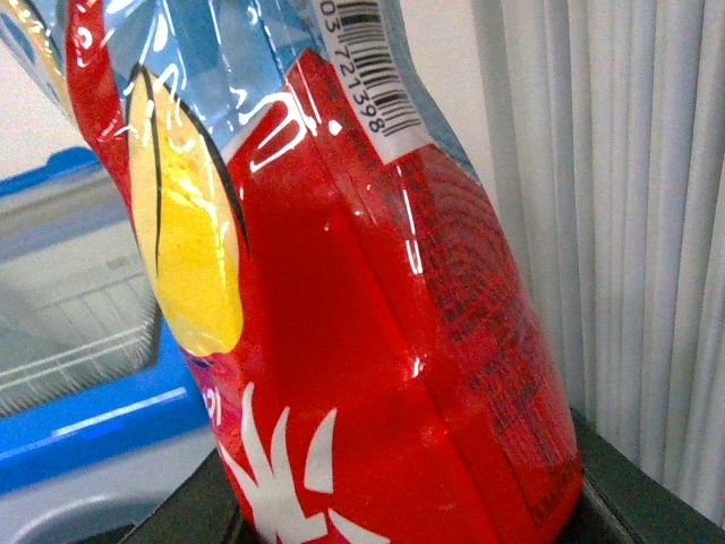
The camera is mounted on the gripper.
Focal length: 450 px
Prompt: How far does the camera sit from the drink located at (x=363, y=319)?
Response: The camera is 6.0 cm from the drink located at (x=363, y=319).

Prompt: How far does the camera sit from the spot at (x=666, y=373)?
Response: The camera is 46.9 cm from the spot at (x=666, y=373).

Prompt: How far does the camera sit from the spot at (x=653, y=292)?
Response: The camera is 44.1 cm from the spot at (x=653, y=292).

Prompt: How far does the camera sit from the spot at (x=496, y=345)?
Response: The camera is 6.3 cm from the spot at (x=496, y=345).

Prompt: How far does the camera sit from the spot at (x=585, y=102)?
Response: The camera is 45.2 cm from the spot at (x=585, y=102).

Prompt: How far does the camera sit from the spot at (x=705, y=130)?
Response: The camera is 32.5 cm from the spot at (x=705, y=130).

